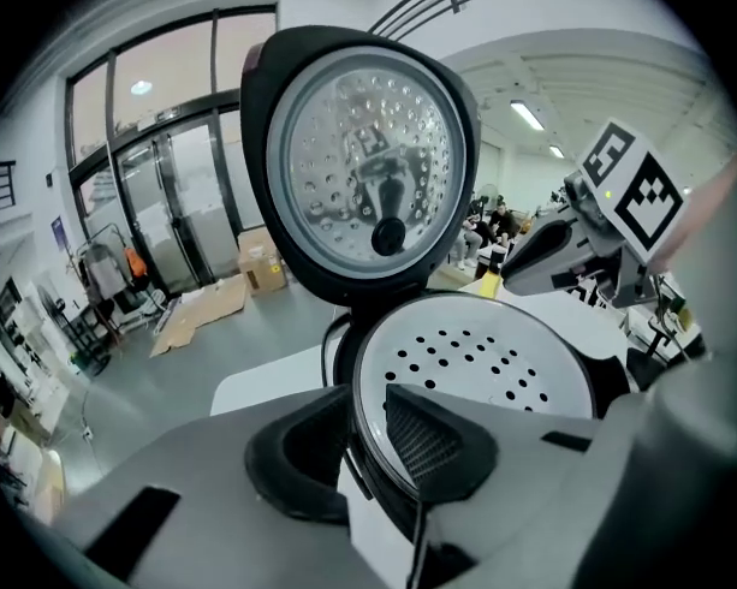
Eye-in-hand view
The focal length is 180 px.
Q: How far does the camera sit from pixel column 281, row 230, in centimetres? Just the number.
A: 12.6
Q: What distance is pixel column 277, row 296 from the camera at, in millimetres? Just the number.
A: 2022
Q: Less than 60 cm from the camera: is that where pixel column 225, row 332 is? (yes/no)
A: No
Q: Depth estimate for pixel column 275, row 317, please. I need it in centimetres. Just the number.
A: 172.5
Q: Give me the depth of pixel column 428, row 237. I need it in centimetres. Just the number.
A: 23.4
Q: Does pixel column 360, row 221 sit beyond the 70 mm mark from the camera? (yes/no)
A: Yes
